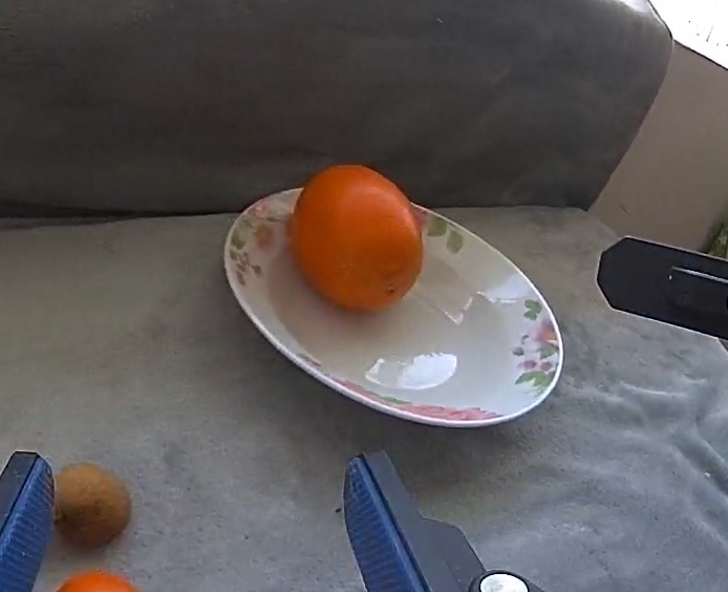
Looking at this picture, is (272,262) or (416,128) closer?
(272,262)

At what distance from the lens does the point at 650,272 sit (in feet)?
0.511

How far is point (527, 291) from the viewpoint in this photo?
0.366 m

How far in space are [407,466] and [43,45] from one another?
246 mm

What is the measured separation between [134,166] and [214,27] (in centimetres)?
8.9

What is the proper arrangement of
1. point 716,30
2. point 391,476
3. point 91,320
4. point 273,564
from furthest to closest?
1. point 716,30
2. point 91,320
3. point 273,564
4. point 391,476

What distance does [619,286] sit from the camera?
0.528 feet

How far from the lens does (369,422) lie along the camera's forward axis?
11.31 inches

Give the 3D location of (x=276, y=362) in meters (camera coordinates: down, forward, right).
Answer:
(0.031, 0.295, -0.040)

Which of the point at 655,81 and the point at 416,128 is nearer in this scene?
the point at 416,128

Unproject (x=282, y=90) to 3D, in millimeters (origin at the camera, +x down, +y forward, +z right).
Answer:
(-114, 345, -42)

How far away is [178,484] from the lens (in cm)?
22.6

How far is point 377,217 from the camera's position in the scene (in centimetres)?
30.7

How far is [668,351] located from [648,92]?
221 millimetres

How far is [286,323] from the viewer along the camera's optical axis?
0.296 m

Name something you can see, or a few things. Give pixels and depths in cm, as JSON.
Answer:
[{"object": "grey blanket", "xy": [213, 494], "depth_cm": 22.9}, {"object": "brown kiwi", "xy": [92, 502], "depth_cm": 18.5}]

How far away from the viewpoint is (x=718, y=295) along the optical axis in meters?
0.142

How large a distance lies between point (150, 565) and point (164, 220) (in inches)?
8.28
